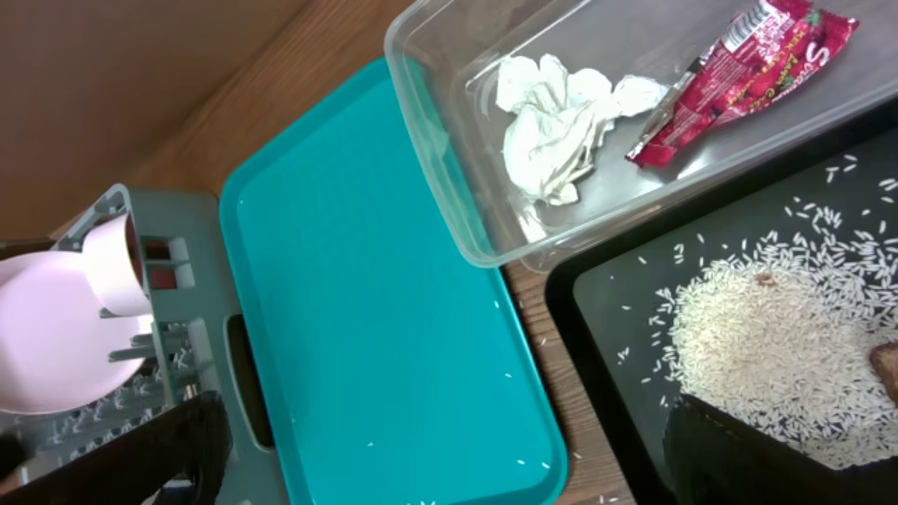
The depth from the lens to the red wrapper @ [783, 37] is 272 millimeters.
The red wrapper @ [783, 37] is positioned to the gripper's right.
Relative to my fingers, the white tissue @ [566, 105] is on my right.
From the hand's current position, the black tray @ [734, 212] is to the right.
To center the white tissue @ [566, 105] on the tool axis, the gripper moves 87 millimeters right and 29 millimeters up.
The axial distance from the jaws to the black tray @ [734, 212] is 208 millimeters.
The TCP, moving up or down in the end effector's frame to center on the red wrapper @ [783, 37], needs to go 75 millimeters up.
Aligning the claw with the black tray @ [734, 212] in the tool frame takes 187 millimeters right and 29 millimeters down.
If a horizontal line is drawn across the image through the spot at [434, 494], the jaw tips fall above it.
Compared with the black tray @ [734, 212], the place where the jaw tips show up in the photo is lower.
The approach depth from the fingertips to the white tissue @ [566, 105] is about 276 millimeters.
